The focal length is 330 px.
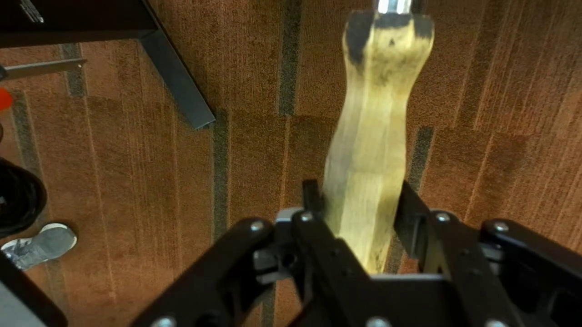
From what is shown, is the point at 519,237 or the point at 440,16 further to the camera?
the point at 440,16

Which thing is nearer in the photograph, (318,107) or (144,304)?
(318,107)

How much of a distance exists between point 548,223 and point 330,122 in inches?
31.92

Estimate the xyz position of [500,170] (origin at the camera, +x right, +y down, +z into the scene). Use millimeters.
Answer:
(649, 20, 1046)

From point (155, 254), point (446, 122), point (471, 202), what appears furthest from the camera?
point (155, 254)

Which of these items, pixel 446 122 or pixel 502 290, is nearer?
pixel 502 290

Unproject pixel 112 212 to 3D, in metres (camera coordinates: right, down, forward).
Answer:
(-0.618, 0.164, 1.137)

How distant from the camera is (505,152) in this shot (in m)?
1.022

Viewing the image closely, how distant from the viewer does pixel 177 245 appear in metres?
1.184

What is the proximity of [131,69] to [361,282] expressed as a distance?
104.0 centimetres

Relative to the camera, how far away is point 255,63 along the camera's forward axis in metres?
0.943

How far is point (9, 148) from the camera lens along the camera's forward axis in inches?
41.39

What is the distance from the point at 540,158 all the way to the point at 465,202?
0.826 ft

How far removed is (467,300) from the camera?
0.249ft

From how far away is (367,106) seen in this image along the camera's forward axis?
136 mm

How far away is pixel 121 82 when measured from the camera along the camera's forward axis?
3.183 ft

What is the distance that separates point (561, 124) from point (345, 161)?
1.141 meters

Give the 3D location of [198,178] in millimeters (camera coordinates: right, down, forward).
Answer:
(-307, 46, 1083)

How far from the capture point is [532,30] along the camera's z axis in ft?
2.925

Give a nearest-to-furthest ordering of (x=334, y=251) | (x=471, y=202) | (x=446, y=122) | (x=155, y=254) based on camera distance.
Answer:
1. (x=334, y=251)
2. (x=446, y=122)
3. (x=471, y=202)
4. (x=155, y=254)

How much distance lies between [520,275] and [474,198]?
1099 mm

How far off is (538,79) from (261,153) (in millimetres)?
822

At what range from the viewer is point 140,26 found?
78.2 cm
